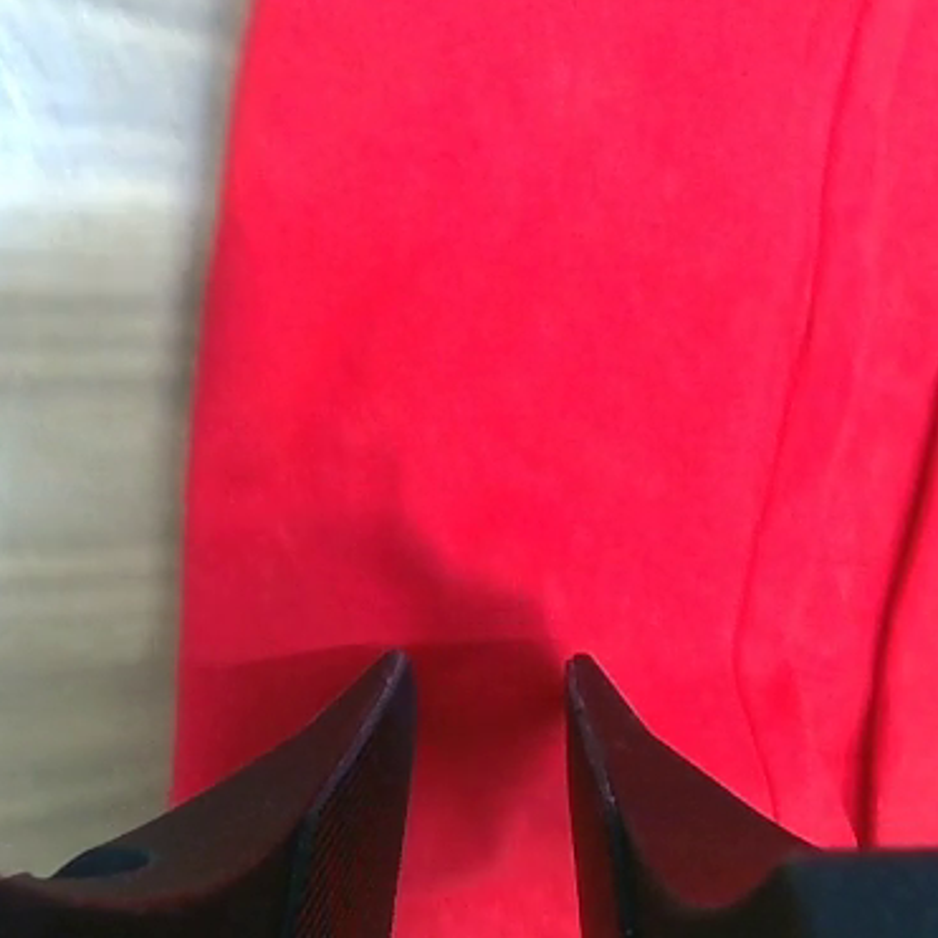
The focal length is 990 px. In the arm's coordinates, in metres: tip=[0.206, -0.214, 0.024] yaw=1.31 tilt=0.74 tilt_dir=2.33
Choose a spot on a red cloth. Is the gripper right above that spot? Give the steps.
Red cloth: at (807, 327)
Going straight down, the gripper lands at: (461, 661)
Error right in the image ~ 0.063 m
Error up in the image ~ 0.050 m
Image right, in the arm's axes = (cos(yaw), sin(yaw)) = (cos(1.31), sin(1.31)) = (0.258, 0.966)
Image up, in the arm's axes = (-sin(yaw), cos(yaw)) = (-0.966, 0.258)
Move = error right * image right + error up * image up = 0.063 * (0.258, 0.966) + 0.050 * (-0.966, 0.258) = (-0.032, 0.074) m
Target = tip + move = (0.206, -0.214) + (-0.032, 0.074) = (0.174, -0.140) m
Length of the move = sqrt((-0.032)**2 + 0.074**2) = 0.081 m
Lined up (within 0.02 m)? 0.081 >= 0.02, so no
